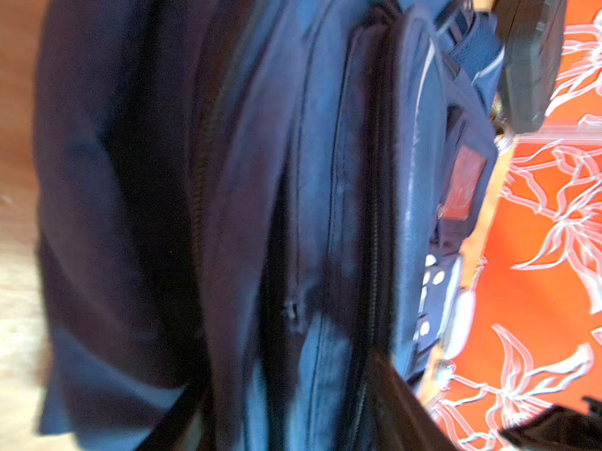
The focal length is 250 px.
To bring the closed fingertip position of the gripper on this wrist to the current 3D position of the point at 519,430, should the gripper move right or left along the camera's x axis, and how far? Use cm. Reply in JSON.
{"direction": "right", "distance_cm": 14.3}

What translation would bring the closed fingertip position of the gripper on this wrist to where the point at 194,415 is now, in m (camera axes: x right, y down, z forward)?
(-0.027, 0.001, -0.025)

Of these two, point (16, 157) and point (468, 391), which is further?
point (468, 391)

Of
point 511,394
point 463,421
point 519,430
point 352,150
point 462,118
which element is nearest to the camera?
point 352,150

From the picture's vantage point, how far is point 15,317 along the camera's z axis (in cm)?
10.3

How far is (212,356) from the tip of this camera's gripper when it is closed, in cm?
3.4

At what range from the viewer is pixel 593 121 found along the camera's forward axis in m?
0.631

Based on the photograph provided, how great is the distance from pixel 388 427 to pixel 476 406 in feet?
2.979

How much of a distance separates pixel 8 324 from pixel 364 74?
164 mm

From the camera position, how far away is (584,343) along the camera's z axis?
2.028 ft

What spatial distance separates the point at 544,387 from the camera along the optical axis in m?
0.650

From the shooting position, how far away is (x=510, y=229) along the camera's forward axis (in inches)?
29.18

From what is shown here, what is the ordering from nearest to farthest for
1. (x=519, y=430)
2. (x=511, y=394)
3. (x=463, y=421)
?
1. (x=519, y=430)
2. (x=511, y=394)
3. (x=463, y=421)

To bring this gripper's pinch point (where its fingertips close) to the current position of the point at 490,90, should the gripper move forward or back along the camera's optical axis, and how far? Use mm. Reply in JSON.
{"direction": "forward", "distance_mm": 180}

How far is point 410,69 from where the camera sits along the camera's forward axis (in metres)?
0.088

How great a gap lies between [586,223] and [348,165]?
0.887 metres

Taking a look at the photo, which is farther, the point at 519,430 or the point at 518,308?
the point at 518,308

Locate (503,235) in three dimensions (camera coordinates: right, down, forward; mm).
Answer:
(588, 25, 749)

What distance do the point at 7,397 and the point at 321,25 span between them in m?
0.182

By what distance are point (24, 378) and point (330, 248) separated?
143 mm

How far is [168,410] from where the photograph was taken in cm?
6.8

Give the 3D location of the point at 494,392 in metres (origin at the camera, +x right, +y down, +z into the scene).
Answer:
(0.523, 0.424, 0.712)

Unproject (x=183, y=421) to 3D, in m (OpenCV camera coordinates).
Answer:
(-0.031, 0.048, 0.067)

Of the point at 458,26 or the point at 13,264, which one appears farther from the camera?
the point at 458,26

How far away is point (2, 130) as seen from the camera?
3.45 inches

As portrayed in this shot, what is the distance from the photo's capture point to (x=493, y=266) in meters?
0.755

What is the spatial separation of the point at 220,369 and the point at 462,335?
67.3 cm
